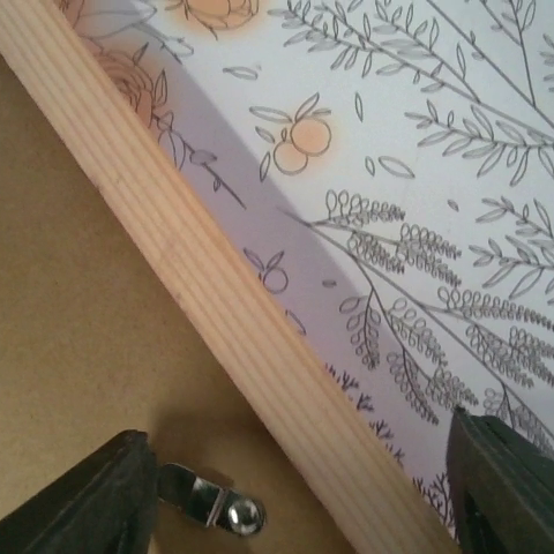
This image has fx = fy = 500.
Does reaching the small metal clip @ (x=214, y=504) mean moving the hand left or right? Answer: For the small metal clip @ (x=214, y=504), it's left.
